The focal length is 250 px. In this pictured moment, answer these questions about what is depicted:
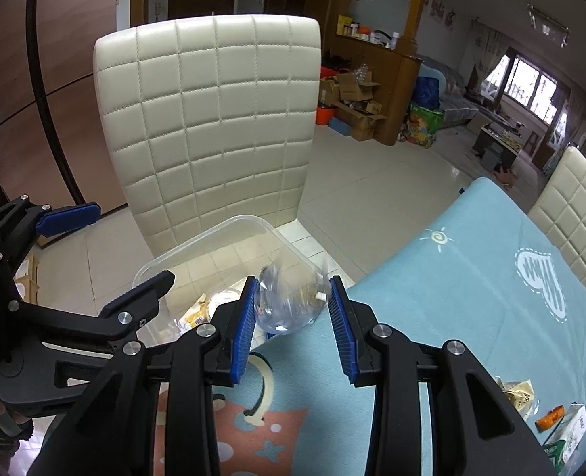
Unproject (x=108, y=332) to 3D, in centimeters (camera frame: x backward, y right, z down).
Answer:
(-8.1, -8.0, 4.3)

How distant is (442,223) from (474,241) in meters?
0.06

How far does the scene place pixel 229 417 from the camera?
0.13 metres

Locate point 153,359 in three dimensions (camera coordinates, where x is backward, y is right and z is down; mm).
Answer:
(-67, -47, 41)

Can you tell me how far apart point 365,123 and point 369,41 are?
82.0cm

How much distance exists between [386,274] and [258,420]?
0.572ft

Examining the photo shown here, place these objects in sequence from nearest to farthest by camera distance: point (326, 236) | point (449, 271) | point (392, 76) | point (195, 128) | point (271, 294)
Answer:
point (271, 294) → point (449, 271) → point (195, 128) → point (326, 236) → point (392, 76)

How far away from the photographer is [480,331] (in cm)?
19.0

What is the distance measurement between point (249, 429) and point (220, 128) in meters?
0.41

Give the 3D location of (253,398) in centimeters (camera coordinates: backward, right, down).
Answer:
(-14.5, -2.7, 11.2)

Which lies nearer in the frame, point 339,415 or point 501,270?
point 339,415

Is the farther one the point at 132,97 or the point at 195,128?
the point at 195,128

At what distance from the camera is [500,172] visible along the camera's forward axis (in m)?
2.08

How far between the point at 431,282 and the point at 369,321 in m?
0.18

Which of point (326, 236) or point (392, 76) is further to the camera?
point (392, 76)

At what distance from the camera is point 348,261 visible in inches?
46.70

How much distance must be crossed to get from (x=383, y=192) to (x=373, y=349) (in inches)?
64.30

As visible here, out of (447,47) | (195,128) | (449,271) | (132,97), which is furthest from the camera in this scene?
(447,47)

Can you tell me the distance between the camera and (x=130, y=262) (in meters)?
1.01

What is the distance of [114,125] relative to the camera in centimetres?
26.5

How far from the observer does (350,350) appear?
74 mm

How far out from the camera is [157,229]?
1.429ft

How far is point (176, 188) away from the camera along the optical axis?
40.8 centimetres
